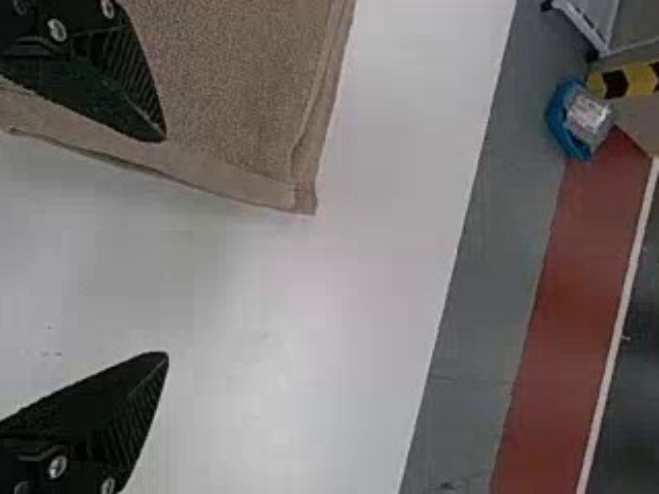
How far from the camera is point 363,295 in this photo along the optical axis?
1.062 ft

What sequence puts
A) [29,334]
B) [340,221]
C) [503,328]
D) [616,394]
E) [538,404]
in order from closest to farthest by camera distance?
[29,334] → [340,221] → [503,328] → [538,404] → [616,394]

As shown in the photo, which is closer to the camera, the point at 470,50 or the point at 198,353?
the point at 198,353

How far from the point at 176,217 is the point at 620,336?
2817mm

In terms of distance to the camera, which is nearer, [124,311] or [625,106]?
[124,311]

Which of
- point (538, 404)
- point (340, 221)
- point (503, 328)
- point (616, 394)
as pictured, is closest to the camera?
point (340, 221)

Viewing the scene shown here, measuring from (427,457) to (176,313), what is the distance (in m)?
1.630

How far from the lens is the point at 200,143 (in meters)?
0.241

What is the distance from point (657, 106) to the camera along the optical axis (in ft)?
6.088

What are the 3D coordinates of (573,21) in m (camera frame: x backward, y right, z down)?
(-1.737, 0.971, -0.898)

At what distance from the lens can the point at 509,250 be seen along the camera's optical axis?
1.768 meters

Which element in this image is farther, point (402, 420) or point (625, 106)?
point (625, 106)

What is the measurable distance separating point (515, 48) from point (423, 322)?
166.0 centimetres

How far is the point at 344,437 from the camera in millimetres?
328

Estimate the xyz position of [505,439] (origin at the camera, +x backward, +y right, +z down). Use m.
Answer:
(-1.909, 0.762, 0.834)

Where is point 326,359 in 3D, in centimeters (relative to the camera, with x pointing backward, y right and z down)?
(-31.2, -0.2, 7.8)

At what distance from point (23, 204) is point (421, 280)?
0.860 feet

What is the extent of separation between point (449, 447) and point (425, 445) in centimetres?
14.8

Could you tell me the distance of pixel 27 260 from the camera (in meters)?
0.210

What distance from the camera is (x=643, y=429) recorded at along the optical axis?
9.049ft

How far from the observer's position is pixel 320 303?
304mm

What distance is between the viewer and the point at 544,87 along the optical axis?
1785 mm

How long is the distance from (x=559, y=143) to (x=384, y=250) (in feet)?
6.093
